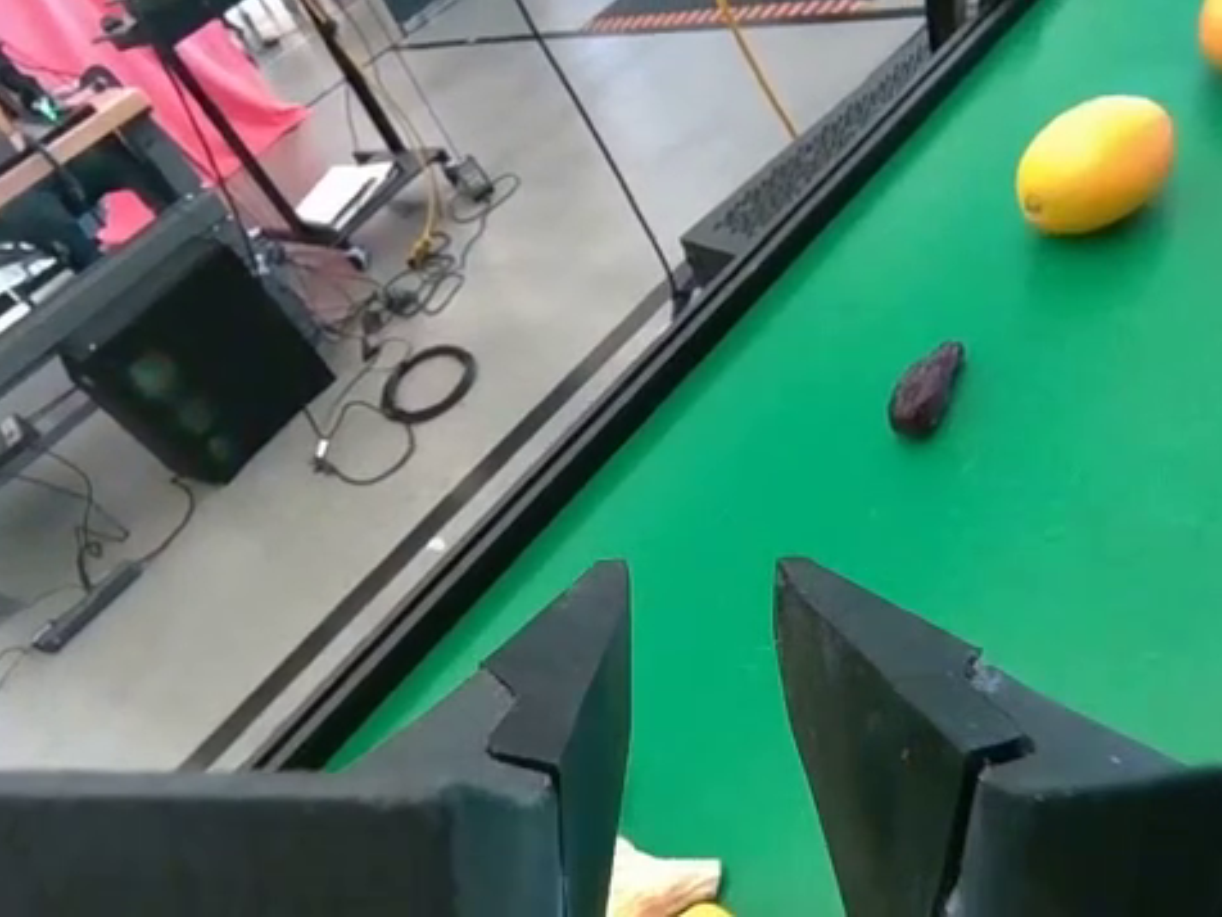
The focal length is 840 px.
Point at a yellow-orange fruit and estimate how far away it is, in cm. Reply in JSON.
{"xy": [1094, 160], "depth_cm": 38.3}
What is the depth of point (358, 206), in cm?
288.4
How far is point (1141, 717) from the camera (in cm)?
26.0
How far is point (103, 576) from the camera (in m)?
2.194
